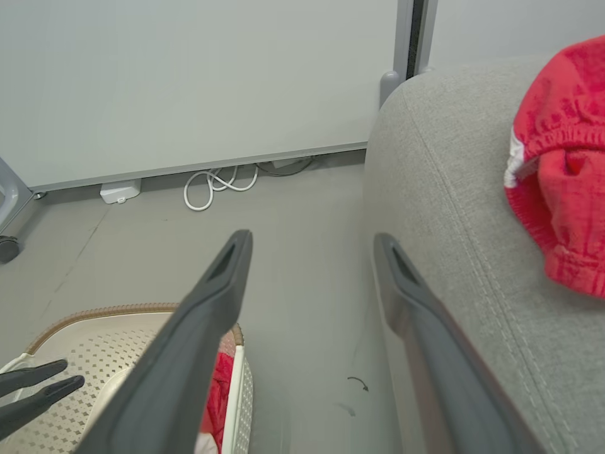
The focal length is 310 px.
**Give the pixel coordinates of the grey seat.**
[481, 265]

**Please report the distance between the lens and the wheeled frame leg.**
The camera is 76.7 cm from the wheeled frame leg.

